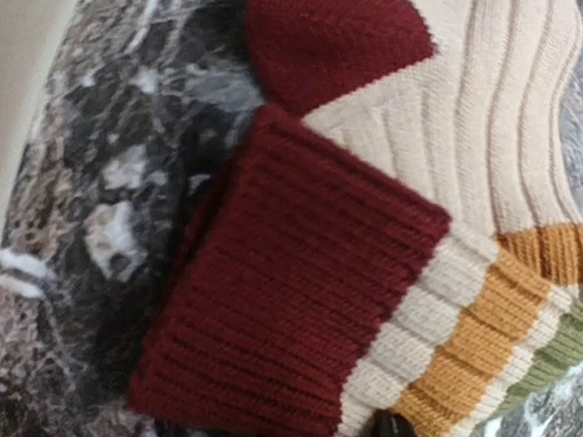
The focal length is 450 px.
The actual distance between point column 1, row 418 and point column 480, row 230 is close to 124 mm.
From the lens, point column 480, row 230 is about 97 mm away.
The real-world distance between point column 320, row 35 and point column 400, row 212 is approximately 42 mm.
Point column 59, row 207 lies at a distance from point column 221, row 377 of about 50 mm.
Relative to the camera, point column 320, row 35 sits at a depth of 91 mm.
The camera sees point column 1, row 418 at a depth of 85 mm.
